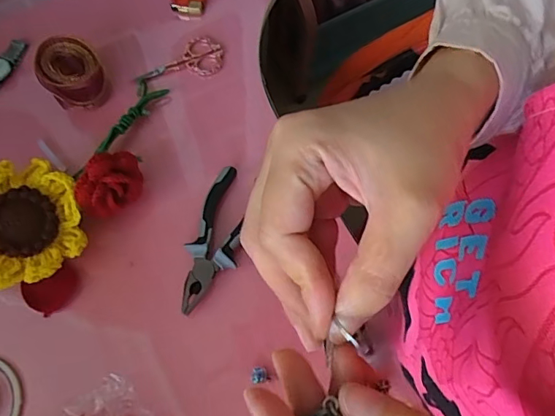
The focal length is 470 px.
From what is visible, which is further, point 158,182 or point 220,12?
point 220,12

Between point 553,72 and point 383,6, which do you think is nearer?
point 553,72

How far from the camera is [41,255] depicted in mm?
427

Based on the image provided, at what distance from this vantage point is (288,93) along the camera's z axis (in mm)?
1379

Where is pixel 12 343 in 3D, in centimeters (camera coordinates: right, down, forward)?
(-24.7, 12.6, 43.5)

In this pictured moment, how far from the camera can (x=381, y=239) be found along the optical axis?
0.173 metres

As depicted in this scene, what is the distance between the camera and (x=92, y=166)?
1.420ft

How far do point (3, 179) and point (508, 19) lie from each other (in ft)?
1.372

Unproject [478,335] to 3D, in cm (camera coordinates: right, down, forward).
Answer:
(11.0, 6.9, 25.4)

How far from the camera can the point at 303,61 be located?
1.286 m

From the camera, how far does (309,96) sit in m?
1.420

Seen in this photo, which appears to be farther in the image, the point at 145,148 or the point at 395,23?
the point at 395,23

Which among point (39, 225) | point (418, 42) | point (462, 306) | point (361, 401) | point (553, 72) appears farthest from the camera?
point (418, 42)

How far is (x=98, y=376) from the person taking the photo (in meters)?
0.440

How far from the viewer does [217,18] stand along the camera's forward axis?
90.9 centimetres

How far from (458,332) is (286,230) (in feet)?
0.532

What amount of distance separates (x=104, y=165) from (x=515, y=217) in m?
0.355

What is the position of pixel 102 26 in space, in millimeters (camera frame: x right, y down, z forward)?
(-343, -356, 917)

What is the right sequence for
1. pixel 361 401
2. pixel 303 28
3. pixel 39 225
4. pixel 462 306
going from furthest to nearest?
pixel 303 28 > pixel 39 225 > pixel 462 306 > pixel 361 401

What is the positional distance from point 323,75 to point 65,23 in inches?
28.30

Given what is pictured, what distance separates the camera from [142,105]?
51.7 centimetres

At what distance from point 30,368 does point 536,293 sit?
428mm
